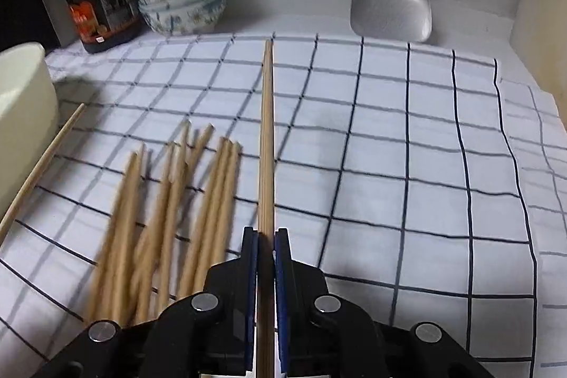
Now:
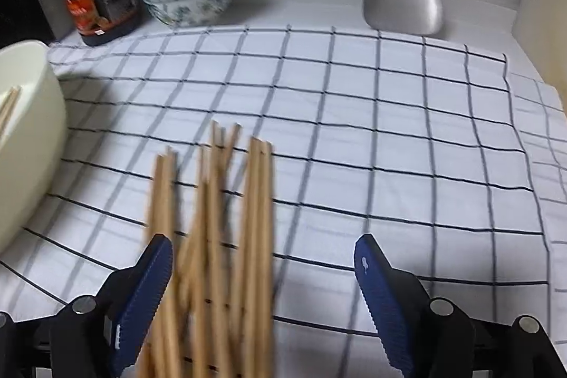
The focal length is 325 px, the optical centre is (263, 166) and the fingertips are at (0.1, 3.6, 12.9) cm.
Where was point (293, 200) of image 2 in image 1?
[255, 199]
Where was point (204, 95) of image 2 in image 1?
[186, 98]
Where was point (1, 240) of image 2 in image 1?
out of view
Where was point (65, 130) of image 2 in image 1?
[55, 128]
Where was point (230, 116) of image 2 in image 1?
[206, 118]
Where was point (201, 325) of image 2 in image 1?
[145, 312]
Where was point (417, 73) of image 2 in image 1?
[400, 78]
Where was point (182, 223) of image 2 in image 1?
[145, 216]
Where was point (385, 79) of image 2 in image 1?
[365, 84]
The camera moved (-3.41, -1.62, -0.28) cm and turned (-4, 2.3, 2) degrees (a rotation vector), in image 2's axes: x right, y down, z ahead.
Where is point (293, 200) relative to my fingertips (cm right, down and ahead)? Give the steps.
In image 1: (255, 199)
Lens distortion: small
Without the rotation = (255, 199) rotated by (4, -2.3, -2) degrees = (243, 177)
Shift in x = 243 - 293 = -50 px
Pixels from centre = 243 - 263 = -20 px
Depth = (focal length × move right - pixels from centre × move ahead) / shift = (325 × (-3.41) - (-20) × (-0.28)) / (-50) = (-1108.25 - 5.6) / (-50) = -1113.85 / (-50) = 22.3 cm
Right of the camera = (x - centre x) × depth / focal length = (293 - 263) × 22.3 / 325 = 2.1 cm
Down from the camera = (y - centre y) × depth / focal length = (200 - 166) × 22.3 / 325 = 2.3 cm
Offset = (right, down, depth) - fingertips = (2.1, 2.3, 22.3) - (0.1, 3.6, 12.9) = (2.0, -1.3, 9.4) cm
Would closing now pinch that exact spot? no
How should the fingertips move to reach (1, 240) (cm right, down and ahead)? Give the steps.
In image 1: out of view, so can't triangulate
Estimated depth ≈ 19.4 cm
Right of the camera ≈ -21.2 cm
Down from the camera ≈ 6.0 cm
Offset = (right, down, depth) - fingertips = (-21.2, 6.0, 19.4) - (0.1, 3.6, 12.9) = (-21.3, 2.4, 6.5) cm
Would closing now pinch that exact spot? no
